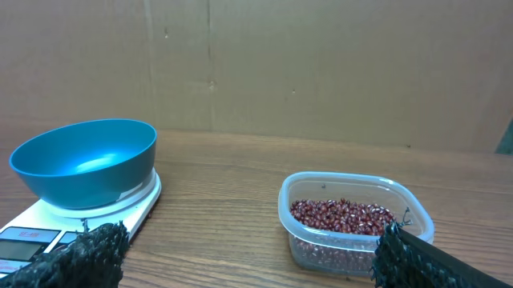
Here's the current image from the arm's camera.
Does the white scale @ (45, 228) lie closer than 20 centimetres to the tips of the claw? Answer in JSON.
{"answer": false}
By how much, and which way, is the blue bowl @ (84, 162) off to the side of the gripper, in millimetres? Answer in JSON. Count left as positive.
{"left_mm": 266}
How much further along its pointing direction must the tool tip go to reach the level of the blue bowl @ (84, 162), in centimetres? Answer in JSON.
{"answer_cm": 27.8}
